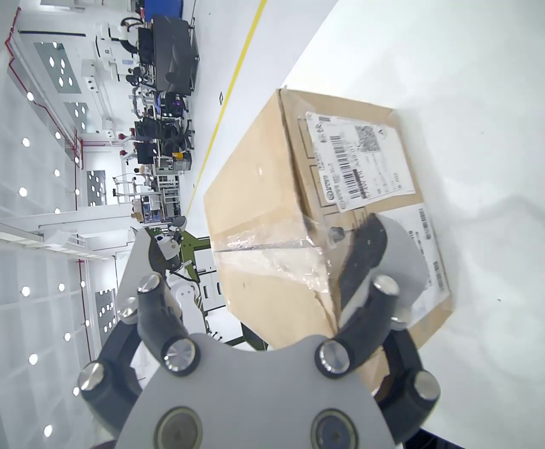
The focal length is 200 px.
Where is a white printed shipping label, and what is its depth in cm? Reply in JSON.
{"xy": [360, 158], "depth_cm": 17.4}
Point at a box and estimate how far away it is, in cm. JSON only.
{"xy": [273, 208], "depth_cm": 18.3}
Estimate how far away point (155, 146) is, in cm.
382.5
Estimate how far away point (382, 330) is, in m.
0.063
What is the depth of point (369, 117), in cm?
19.2
